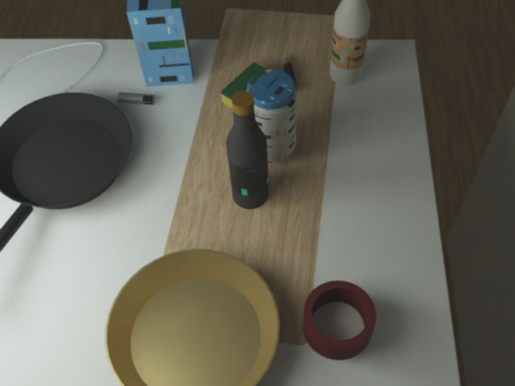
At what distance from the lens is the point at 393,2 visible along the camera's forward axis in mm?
2473

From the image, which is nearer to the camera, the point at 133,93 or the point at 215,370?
the point at 215,370

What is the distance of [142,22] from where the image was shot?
104.6cm

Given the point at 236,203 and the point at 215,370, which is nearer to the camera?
the point at 215,370

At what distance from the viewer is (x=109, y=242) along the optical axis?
0.995 m

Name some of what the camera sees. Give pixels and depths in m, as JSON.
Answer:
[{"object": "jar", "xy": [275, 111], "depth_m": 0.956}, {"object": "box", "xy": [161, 41], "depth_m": 1.084}]

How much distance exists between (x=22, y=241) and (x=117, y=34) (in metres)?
1.598

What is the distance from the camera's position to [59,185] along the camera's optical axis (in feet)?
3.458

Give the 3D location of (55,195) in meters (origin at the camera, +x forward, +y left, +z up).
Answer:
(1.043, 0.334, -0.005)

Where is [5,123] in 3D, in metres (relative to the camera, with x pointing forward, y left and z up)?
(1.080, 0.432, 0.119)

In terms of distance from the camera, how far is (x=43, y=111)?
1116 millimetres

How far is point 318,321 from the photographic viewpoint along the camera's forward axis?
91.0 cm

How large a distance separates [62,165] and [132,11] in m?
0.284

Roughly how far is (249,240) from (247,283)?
8.8 centimetres

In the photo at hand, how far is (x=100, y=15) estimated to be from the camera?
8.186 feet

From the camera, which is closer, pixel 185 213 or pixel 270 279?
pixel 270 279

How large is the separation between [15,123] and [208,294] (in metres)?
0.467

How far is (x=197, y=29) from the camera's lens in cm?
243.1
